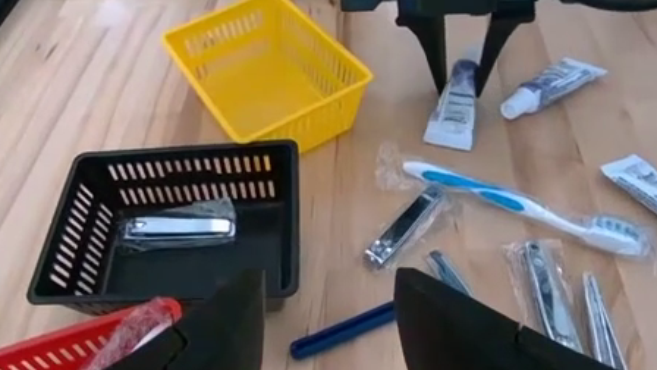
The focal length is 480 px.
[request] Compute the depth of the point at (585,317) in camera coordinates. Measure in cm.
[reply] 28.5 cm, roughly.
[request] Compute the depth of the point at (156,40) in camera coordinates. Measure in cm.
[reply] 47.6 cm, roughly.
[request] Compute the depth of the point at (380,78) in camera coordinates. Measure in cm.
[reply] 42.9 cm, roughly.
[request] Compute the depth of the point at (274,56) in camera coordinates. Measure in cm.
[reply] 43.9 cm, roughly.
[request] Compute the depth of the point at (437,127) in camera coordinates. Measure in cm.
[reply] 38.1 cm, roughly.
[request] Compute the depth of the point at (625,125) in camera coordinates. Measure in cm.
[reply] 38.6 cm, roughly.
